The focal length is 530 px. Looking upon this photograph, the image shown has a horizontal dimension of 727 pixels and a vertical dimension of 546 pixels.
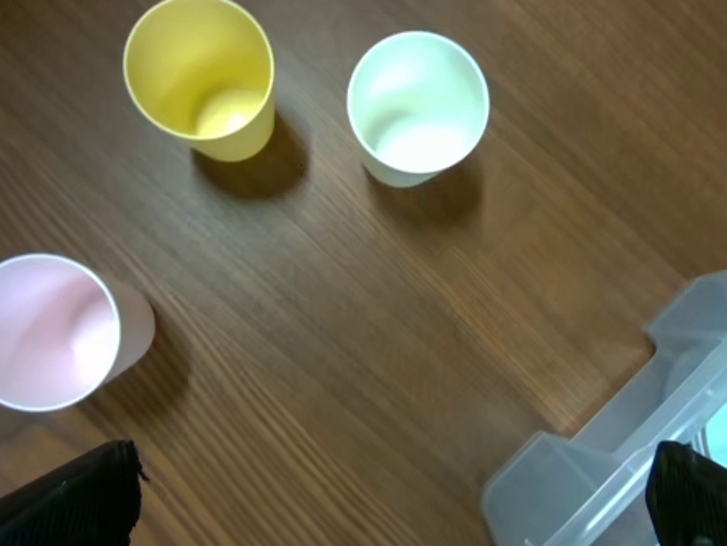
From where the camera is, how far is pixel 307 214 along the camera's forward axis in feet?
1.184

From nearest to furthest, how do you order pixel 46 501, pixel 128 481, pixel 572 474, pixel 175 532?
1. pixel 46 501
2. pixel 128 481
3. pixel 572 474
4. pixel 175 532

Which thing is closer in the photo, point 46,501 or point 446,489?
point 46,501

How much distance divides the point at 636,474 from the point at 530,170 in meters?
0.217

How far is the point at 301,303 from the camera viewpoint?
14.04 inches

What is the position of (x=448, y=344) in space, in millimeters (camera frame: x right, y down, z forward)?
(58, 48, 358)

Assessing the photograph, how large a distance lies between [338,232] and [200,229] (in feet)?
0.299

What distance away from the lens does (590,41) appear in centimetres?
37.8

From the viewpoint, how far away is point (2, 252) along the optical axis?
35.2 centimetres

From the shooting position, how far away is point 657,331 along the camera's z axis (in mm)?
356

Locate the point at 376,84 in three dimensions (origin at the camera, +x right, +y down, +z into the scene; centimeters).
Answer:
(0.8, -10.9, 30.7)

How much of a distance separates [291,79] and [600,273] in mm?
254

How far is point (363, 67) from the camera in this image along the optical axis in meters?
0.288

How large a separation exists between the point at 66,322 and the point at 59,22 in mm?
199

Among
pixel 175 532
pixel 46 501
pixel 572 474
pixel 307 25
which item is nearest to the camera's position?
pixel 46 501

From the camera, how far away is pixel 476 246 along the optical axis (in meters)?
0.364

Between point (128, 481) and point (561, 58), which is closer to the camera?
point (128, 481)

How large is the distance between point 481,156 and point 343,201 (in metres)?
0.102

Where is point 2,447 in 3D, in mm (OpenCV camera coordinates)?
(-226, 109, 344)

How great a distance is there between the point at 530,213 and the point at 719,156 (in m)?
0.154

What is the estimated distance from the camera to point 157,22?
282mm

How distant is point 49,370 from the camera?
0.311 meters

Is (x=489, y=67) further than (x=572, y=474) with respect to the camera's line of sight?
Yes
